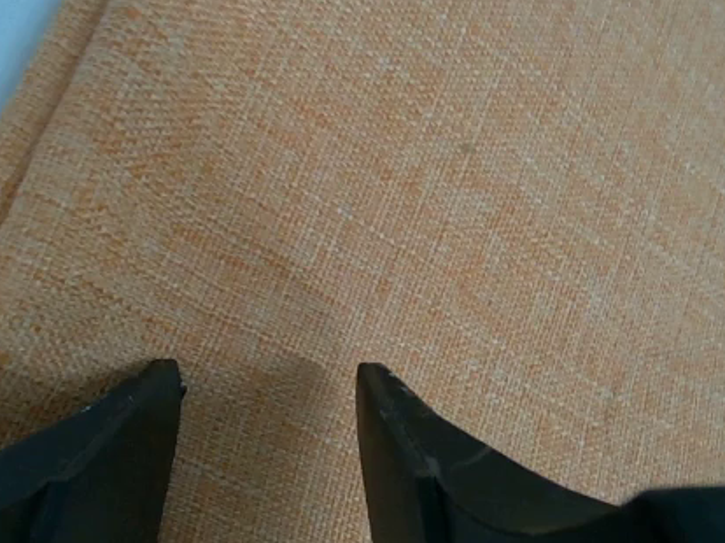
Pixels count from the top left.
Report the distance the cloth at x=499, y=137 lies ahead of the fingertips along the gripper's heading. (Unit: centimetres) 6.6 centimeters
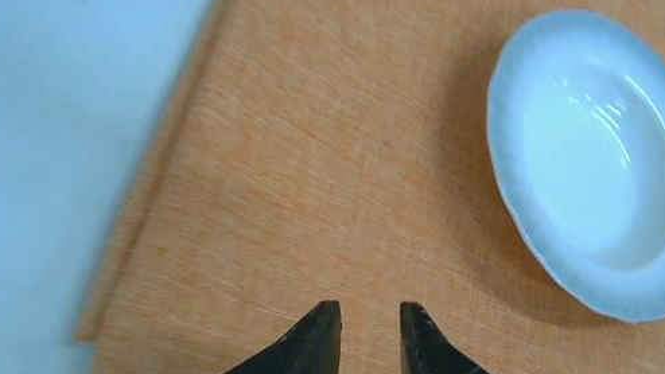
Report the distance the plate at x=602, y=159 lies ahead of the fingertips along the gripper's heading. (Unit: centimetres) 17.3 centimeters
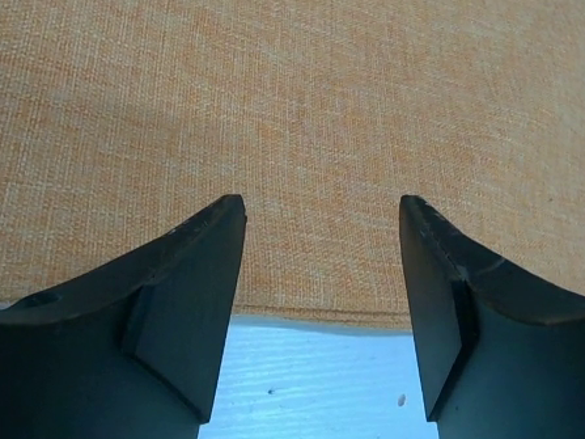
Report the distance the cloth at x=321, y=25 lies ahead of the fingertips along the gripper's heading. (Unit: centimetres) 14.9 centimeters
